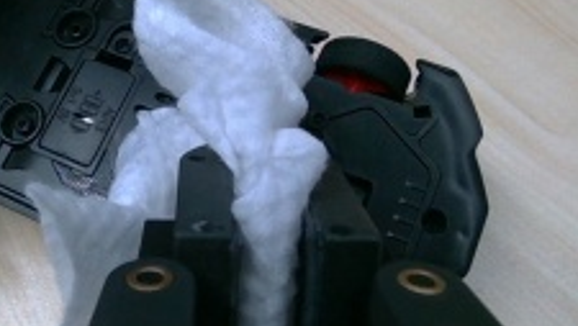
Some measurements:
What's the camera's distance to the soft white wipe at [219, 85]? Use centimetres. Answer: 8.9 cm
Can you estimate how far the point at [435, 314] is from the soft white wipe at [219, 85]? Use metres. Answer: 0.046 m
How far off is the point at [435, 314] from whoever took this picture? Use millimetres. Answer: 65 mm
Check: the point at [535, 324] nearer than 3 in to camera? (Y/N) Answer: N
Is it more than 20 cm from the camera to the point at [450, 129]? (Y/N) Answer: N
